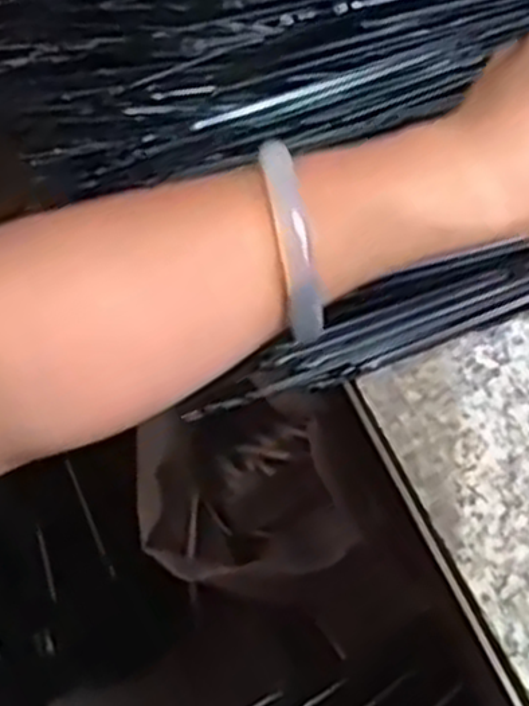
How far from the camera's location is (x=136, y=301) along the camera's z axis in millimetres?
305

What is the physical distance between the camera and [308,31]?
44.8cm

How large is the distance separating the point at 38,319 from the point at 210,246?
5.6 centimetres

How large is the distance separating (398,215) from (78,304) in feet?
0.350

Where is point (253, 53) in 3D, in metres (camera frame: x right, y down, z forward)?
(-0.005, -0.140, 0.449)

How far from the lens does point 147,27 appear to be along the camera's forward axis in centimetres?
45.3

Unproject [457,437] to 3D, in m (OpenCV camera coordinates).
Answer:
(0.077, 0.033, 0.388)

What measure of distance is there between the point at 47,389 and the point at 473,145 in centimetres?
16.0

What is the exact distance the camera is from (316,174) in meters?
0.327

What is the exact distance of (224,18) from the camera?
447 mm

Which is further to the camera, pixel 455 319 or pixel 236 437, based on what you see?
pixel 236 437

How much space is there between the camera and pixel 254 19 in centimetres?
44.7

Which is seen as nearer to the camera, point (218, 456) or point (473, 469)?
point (473, 469)

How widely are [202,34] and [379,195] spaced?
16.9 cm

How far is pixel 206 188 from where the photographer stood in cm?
32.0

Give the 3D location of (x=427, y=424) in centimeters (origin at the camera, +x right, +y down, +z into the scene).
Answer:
(6.6, 2.8, 39.2)

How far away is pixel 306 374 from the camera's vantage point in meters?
0.397

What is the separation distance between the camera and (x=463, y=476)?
379 mm

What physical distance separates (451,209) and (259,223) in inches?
2.58

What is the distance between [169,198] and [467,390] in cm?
15.4
